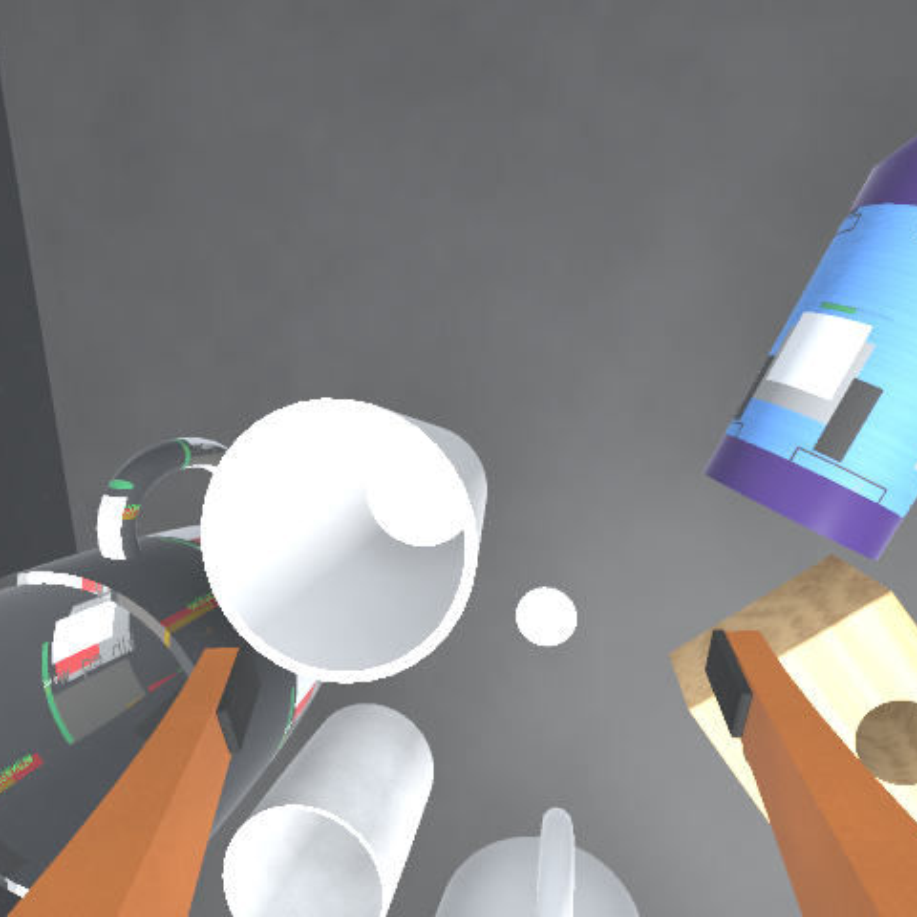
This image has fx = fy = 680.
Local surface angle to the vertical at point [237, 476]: 7°
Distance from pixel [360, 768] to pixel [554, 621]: 4 inches
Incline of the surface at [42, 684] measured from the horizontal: 88°
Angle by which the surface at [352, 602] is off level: 84°
